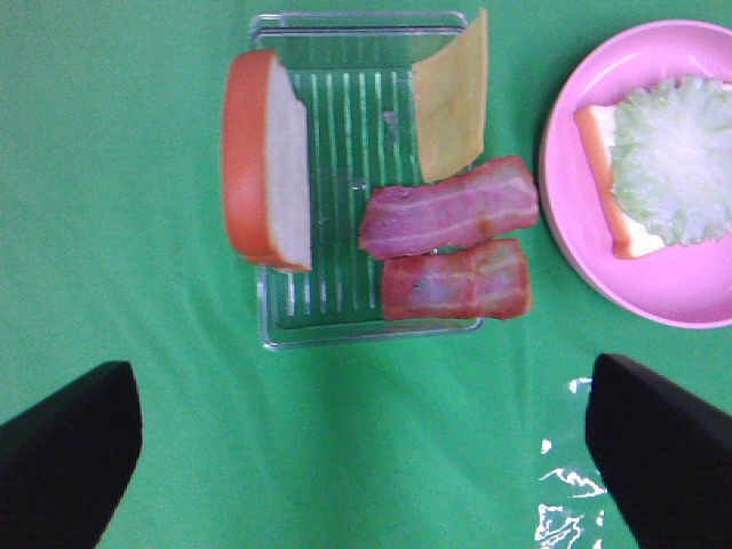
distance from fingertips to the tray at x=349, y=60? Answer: Something like 30.6 centimetres.
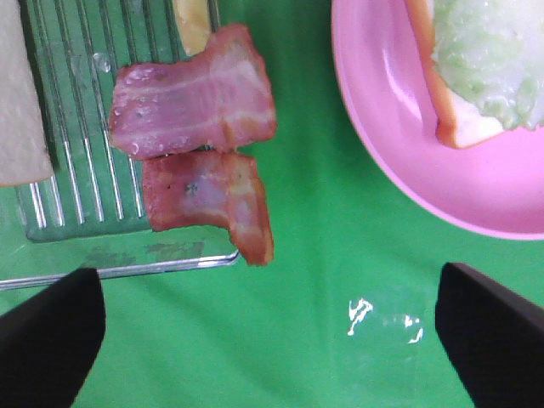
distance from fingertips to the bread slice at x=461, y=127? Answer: Something like 14.7 centimetres.
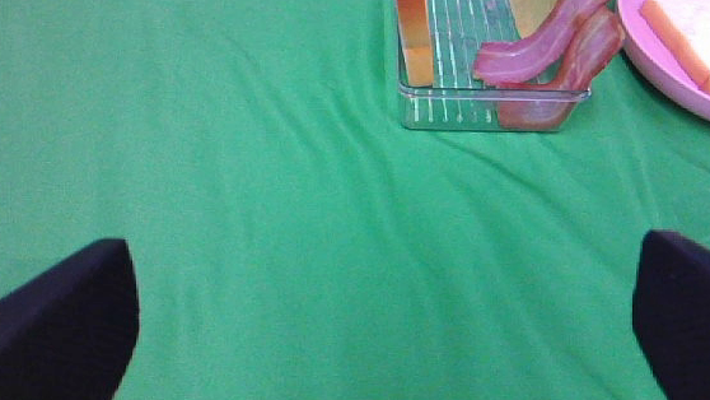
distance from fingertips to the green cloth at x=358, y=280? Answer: Something like 27.3 centimetres.
